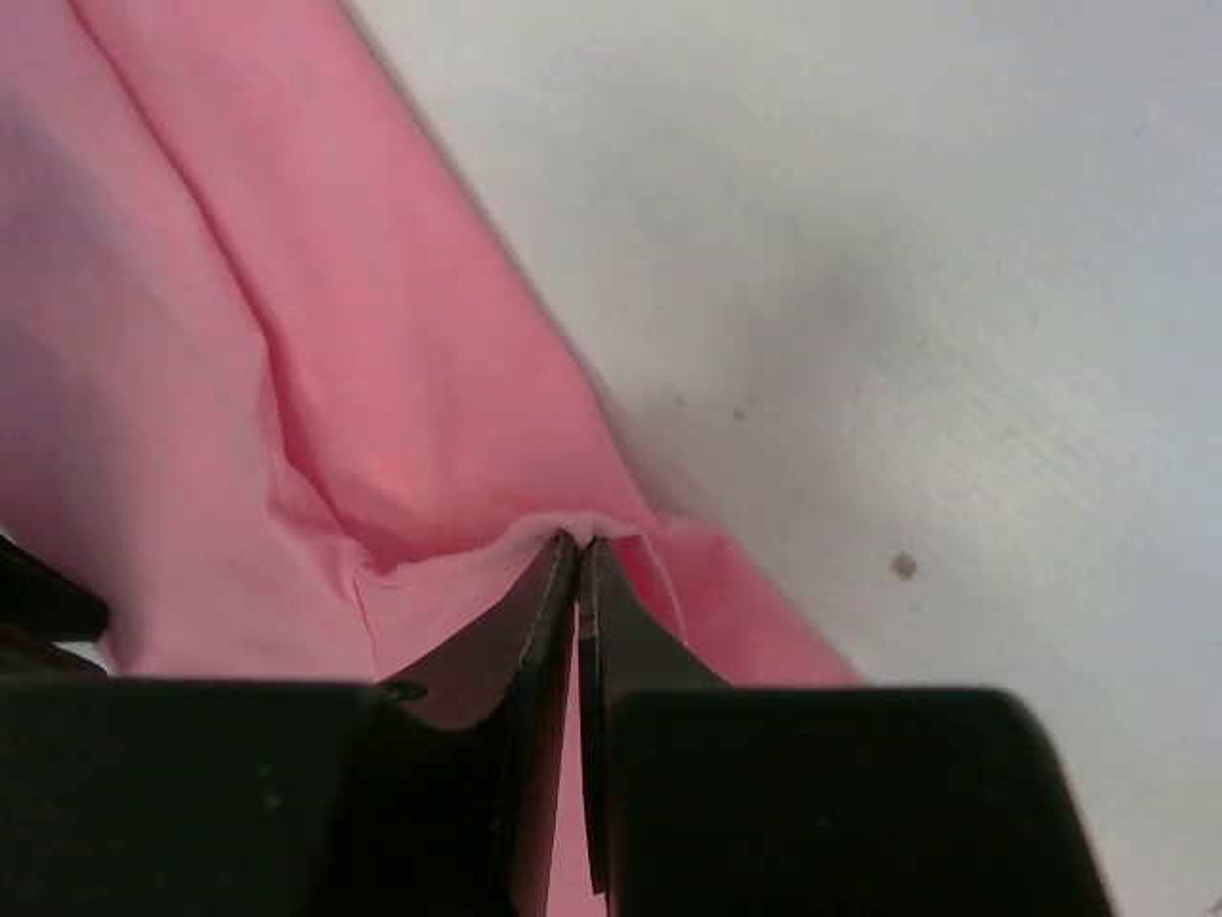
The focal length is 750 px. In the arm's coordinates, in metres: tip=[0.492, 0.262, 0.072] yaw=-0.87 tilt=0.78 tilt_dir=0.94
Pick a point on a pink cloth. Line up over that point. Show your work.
Pink cloth: at (298, 421)
Going straight down, the gripper lands at: (624, 514)
Gap right in the image: about -0.093 m
Gap up in the image: about 0.022 m
Image right, in the arm's axes = (cos(yaw), sin(yaw)) = (cos(-0.87), sin(-0.87)) = (0.645, -0.764)
Image up, in the arm's axes = (-sin(yaw), cos(yaw)) = (0.764, 0.645)
Move = gap right * image right + gap up * image up = -0.093 * (0.645, -0.764) + 0.022 * (0.764, 0.645) = (-0.043, 0.085) m
Target = tip + move = (0.492, 0.262) + (-0.043, 0.085) = (0.449, 0.347) m
Length of the move = sqrt((-0.043)^2 + 0.085^2) = 0.095 m
Lined up already (within 0.02 m)? 0.095 >= 0.02, so no
